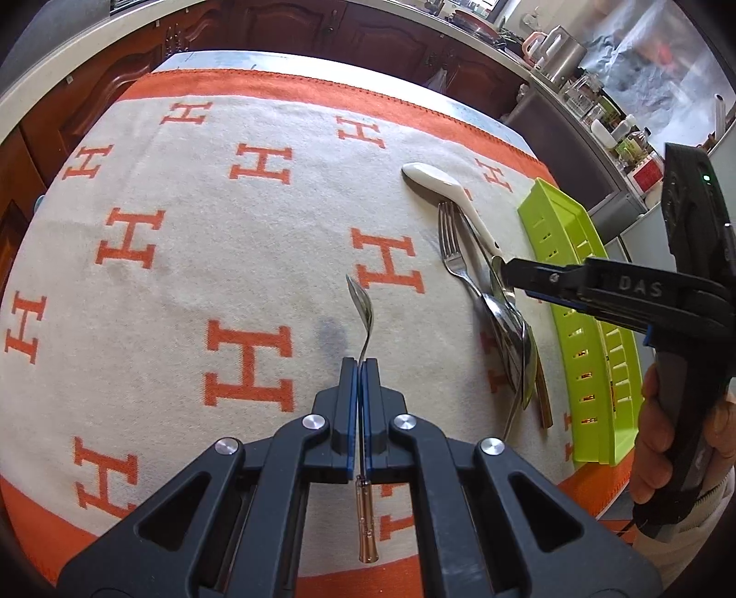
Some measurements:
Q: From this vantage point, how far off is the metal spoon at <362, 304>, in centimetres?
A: about 16.2 cm
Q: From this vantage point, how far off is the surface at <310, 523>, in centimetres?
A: about 10.4 cm
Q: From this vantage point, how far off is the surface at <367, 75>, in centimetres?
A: about 34.0 cm
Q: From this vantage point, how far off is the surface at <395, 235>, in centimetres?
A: about 20.1 cm
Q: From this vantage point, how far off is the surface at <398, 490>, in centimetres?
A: about 12.5 cm
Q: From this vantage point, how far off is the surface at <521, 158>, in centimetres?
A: about 37.7 cm
